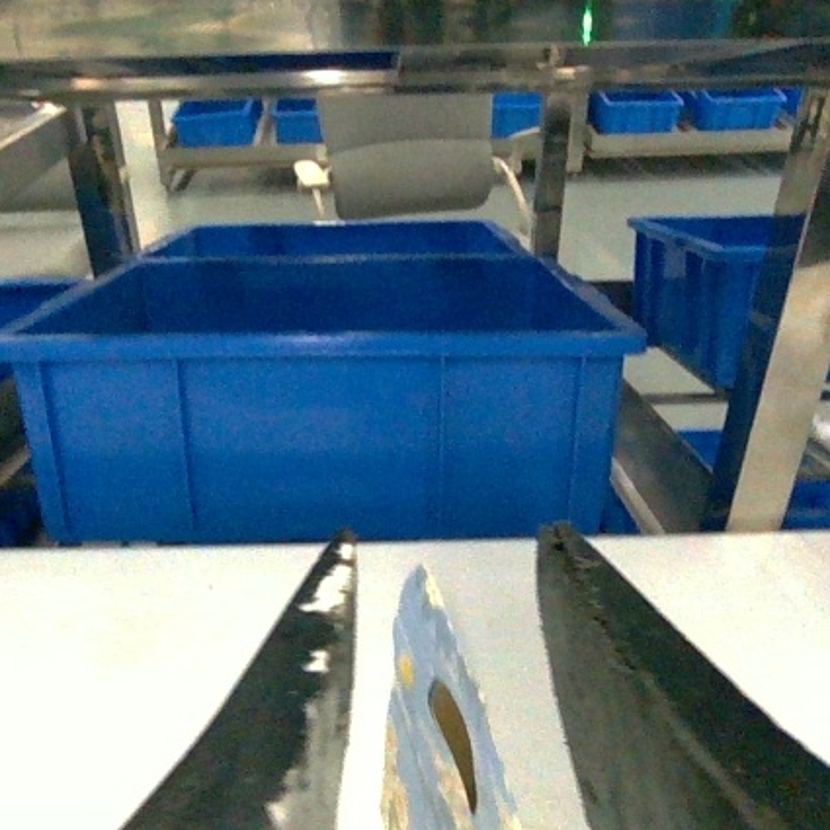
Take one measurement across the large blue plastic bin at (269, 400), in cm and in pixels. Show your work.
Real size: about 43.6 cm
Edges: (22, 403), (618, 397)
Size in the image = sqrt((618 - 22)^2 + (403 - 397)^2) = 596 px
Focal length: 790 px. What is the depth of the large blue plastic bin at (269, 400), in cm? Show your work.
Depth = focal length * real size / size in the image = 790 * 43.6 / 596 = 57.8 cm
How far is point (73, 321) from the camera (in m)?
0.687
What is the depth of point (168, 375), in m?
0.563
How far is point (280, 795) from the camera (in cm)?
6.0
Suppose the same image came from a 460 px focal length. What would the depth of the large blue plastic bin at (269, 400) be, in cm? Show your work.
Depth = focal length * real size / size in the image = 460 * 43.6 / 596 = 33.7 cm
